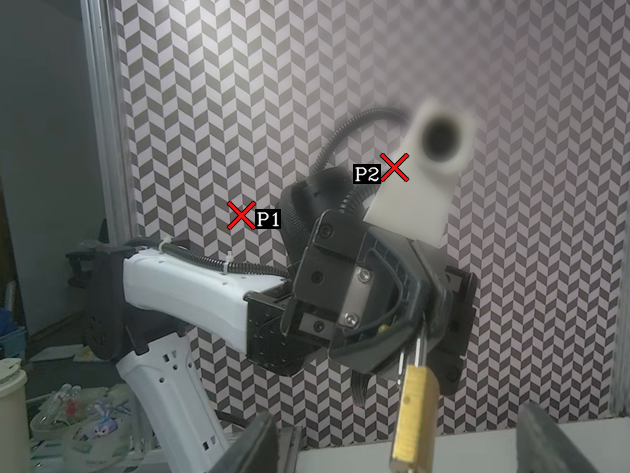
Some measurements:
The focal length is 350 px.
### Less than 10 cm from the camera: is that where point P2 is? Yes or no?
No.

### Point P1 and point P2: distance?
52.3 cm.

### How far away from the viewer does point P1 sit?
69.3 cm.

